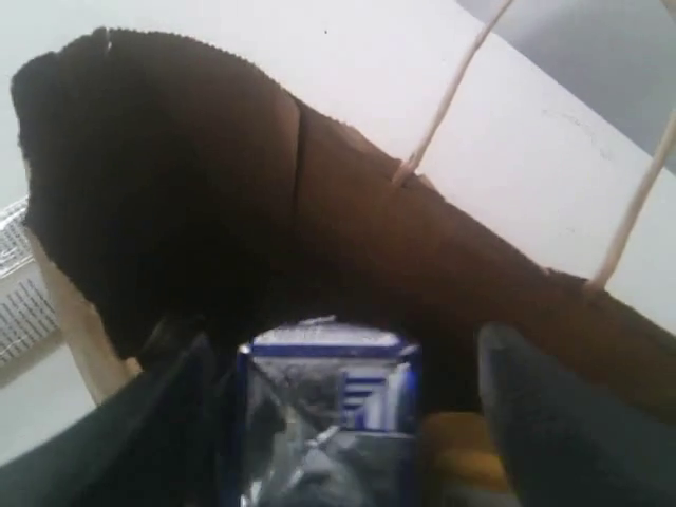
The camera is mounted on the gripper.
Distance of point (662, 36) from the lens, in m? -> 0.508 m.
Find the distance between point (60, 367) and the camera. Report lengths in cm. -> 33.9 cm.
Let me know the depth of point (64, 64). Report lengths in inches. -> 6.9 in.
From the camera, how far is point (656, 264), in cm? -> 48.0 cm.
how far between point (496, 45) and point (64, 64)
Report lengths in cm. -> 45.9 cm.
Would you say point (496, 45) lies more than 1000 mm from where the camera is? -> No.
